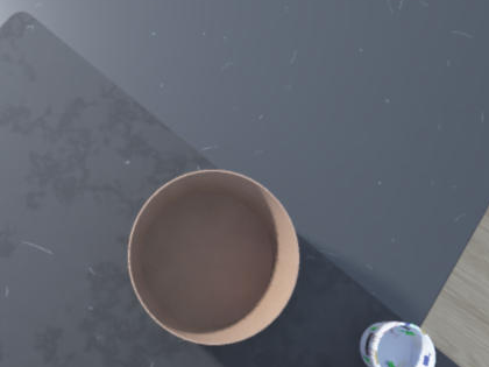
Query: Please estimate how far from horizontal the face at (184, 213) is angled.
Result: around 0 degrees
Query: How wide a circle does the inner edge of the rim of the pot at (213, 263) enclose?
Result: around 5.1 inches
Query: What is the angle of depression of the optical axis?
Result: around 79 degrees
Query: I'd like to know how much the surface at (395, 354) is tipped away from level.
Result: around 0 degrees
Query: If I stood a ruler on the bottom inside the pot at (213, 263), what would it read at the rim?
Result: around 3.6 inches
